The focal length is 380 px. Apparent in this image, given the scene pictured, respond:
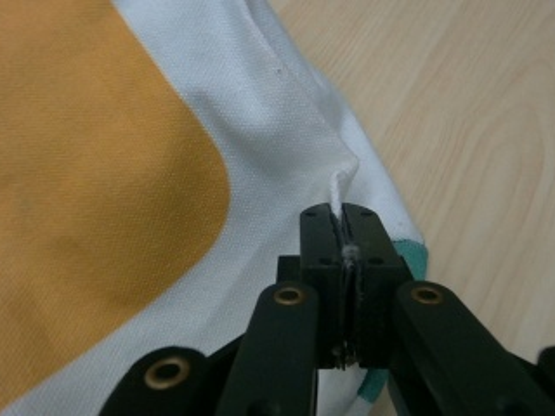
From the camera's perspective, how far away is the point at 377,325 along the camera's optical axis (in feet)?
0.254

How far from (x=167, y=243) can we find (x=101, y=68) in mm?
93

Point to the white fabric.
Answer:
(340, 186)

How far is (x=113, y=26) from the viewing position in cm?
17.3

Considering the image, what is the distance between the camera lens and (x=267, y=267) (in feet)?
0.405

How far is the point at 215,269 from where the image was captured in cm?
12.3

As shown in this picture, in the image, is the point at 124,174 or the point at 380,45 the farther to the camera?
the point at 380,45

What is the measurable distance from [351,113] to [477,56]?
0.071m

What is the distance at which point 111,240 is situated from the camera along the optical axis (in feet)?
0.398

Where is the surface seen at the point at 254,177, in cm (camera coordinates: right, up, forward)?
(-0.8, 1.1, 14.2)

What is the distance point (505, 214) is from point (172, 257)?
11.8 centimetres

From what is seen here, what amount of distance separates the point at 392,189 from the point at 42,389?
0.116 meters

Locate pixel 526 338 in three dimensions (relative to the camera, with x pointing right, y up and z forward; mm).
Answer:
(78, -41, 112)

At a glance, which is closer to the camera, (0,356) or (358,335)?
(358,335)

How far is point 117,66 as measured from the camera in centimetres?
16.7

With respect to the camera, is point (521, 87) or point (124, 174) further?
point (521, 87)

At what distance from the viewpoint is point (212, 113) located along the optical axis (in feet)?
0.479

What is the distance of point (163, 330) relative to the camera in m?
0.109
